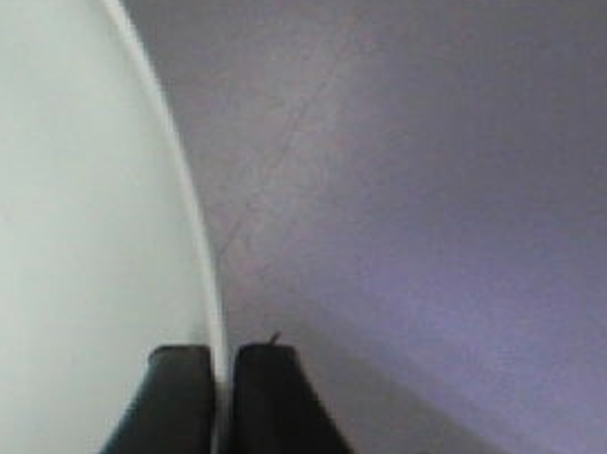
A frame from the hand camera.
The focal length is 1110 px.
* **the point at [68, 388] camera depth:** 15.5 cm
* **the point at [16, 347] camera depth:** 15.8 cm
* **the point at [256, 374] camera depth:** 10.9 cm
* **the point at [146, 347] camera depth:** 15.1 cm
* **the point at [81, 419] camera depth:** 15.3 cm
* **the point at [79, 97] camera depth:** 15.2 cm
